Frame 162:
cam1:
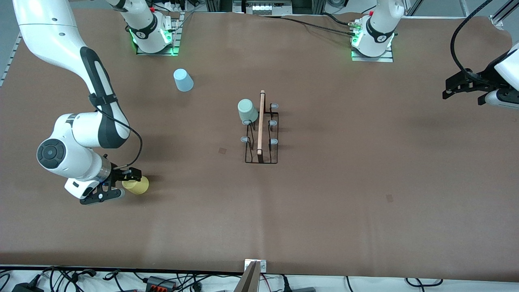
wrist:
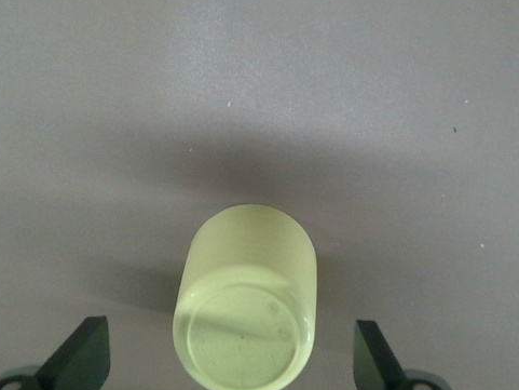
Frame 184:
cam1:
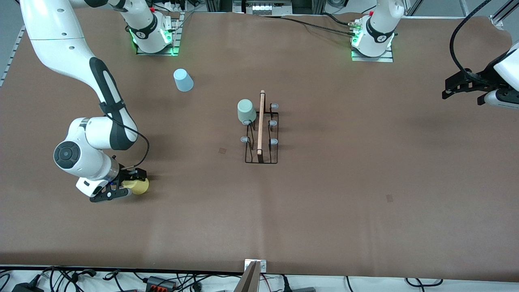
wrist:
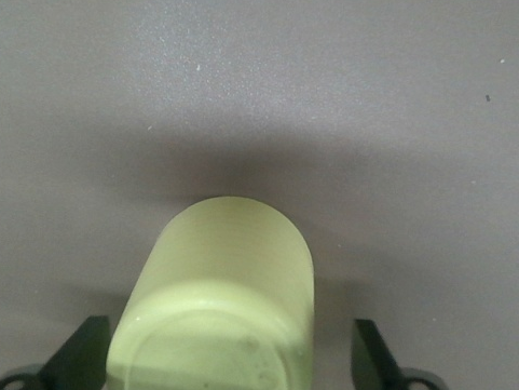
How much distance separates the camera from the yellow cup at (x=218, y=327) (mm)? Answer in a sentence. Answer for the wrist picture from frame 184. Relative to the camera, the yellow cup at (x=218, y=327) sits at a depth of 109 mm.
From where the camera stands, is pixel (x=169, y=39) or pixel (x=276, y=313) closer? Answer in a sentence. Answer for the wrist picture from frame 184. Between pixel (x=169, y=39) and pixel (x=276, y=313), the one more in the foreground is pixel (x=276, y=313).
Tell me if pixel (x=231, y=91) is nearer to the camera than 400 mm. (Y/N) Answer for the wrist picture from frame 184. Y
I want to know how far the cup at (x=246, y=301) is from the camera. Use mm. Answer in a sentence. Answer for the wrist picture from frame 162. Along the camera's viewing axis, the cup at (x=246, y=301) is 162 mm out.
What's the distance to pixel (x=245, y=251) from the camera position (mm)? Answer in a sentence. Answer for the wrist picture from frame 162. From the look of it, pixel (x=245, y=251) is 177 mm from the camera.
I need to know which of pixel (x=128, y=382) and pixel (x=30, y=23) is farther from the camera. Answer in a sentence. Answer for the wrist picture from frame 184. Of pixel (x=128, y=382) and pixel (x=30, y=23), the one with the larger depth is pixel (x=30, y=23).
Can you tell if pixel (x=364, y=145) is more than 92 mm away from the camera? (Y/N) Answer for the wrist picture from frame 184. Y
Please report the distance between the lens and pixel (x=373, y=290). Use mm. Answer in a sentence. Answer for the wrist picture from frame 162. From where the picture was taken, pixel (x=373, y=290) is about 245 mm away.
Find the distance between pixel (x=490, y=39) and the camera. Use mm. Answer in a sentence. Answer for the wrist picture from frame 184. Relative to the camera, pixel (x=490, y=39) sits at a depth of 174 mm.
